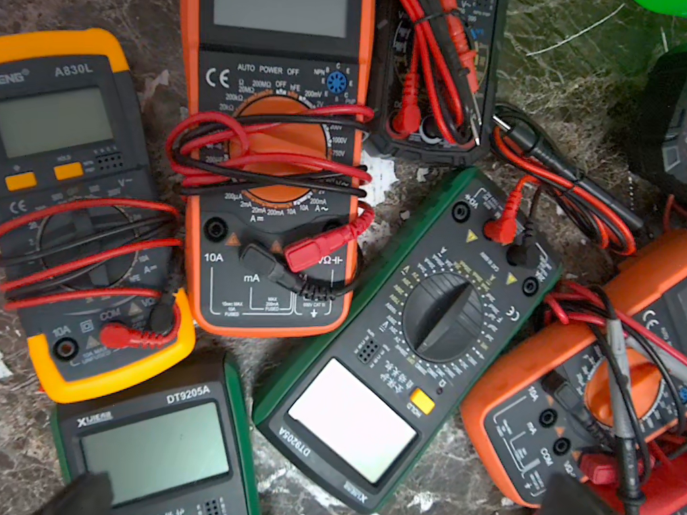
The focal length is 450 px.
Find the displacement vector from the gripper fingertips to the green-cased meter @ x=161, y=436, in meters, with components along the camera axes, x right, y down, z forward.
(-0.077, 0.035, 0.119)
